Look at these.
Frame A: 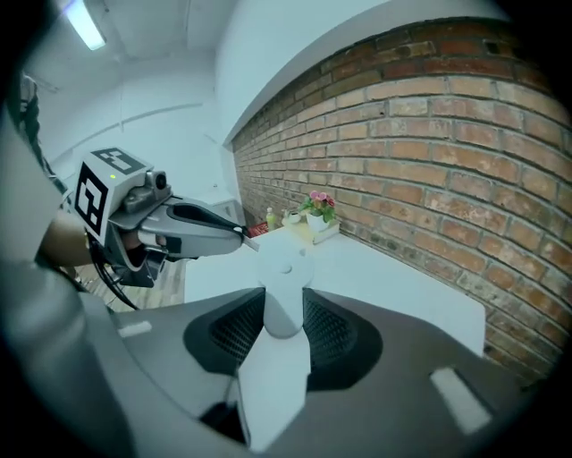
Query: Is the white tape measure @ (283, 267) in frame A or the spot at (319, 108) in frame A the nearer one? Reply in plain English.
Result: Between the white tape measure @ (283, 267) in frame A and the spot at (319, 108) in frame A, the one closer to the camera is the white tape measure @ (283, 267) in frame A.
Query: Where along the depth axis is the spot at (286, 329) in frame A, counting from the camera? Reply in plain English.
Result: The range from the camera to the spot at (286, 329) in frame A is 9.7 cm.
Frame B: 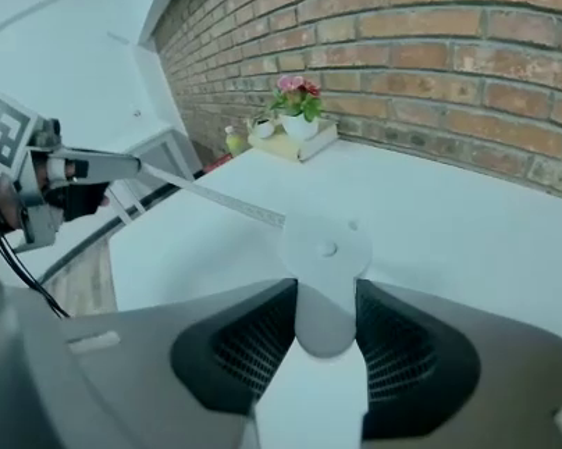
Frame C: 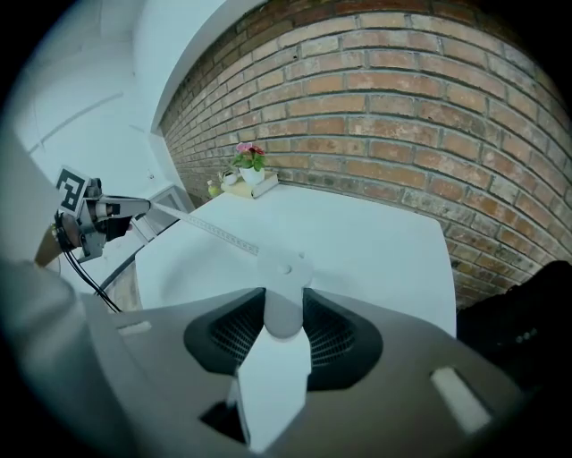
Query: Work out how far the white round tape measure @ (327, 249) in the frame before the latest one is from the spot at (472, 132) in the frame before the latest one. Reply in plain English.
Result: The estimated distance from the spot at (472, 132) in the frame before the latest one to the white round tape measure @ (327, 249) in the frame before the latest one is 37.9 cm.
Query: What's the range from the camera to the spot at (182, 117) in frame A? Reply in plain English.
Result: Measured from the camera, the spot at (182, 117) in frame A is 130.4 cm away.
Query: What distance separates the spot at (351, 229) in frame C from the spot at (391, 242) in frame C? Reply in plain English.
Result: The distance from the spot at (351, 229) in frame C to the spot at (391, 242) in frame C is 9.7 cm.
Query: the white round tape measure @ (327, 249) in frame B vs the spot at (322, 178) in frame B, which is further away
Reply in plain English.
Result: Comparing how far the white round tape measure @ (327, 249) in frame B and the spot at (322, 178) in frame B are from the camera, the farther is the spot at (322, 178) in frame B.
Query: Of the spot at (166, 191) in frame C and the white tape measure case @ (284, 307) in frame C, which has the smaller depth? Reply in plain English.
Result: Comparing the spot at (166, 191) in frame C with the white tape measure case @ (284, 307) in frame C, the nearer to the camera is the white tape measure case @ (284, 307) in frame C.
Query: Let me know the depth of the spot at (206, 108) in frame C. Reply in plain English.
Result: The scene depth at the spot at (206, 108) in frame C is 53.3 cm.
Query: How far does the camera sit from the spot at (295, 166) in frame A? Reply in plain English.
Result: The distance from the camera to the spot at (295, 166) in frame A is 68.8 cm.
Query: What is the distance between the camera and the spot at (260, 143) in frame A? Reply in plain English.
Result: The spot at (260, 143) in frame A appears at a camera distance of 95.3 cm.
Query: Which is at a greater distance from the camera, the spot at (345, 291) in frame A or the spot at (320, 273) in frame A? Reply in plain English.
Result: Of the spot at (345, 291) in frame A and the spot at (320, 273) in frame A, the more remote from the camera is the spot at (320, 273) in frame A.
